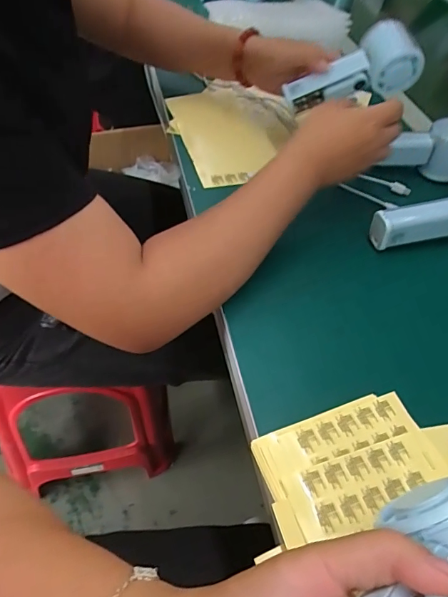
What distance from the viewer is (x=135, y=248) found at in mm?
348

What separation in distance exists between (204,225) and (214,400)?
74.2 centimetres

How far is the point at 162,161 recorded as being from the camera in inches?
48.86

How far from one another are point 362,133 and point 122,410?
2.652ft

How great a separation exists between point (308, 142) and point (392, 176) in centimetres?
20.6

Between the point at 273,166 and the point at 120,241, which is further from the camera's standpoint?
the point at 273,166

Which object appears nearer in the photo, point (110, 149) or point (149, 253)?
point (149, 253)

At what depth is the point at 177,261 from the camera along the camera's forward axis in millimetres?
355

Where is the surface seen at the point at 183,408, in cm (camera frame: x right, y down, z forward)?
(-9.2, 25.2, 98.8)

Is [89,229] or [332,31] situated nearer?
[89,229]

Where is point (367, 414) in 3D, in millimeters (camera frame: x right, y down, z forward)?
(108, 88, 326)

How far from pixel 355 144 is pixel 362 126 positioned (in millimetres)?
19

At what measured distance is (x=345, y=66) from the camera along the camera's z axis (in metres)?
0.50

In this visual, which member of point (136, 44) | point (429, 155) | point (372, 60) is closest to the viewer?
point (372, 60)

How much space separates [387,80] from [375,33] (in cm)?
5.2

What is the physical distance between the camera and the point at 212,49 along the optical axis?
2.121ft

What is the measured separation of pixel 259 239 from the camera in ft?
1.27

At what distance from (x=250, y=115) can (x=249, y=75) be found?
0.07 metres

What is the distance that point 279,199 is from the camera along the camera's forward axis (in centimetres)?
38.6

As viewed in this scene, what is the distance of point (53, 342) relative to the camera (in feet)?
1.77

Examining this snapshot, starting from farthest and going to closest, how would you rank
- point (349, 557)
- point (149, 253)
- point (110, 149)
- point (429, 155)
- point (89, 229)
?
point (110, 149)
point (429, 155)
point (149, 253)
point (89, 229)
point (349, 557)

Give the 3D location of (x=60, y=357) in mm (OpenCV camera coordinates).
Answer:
(-208, 75, 552)

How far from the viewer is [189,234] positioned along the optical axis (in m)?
0.37
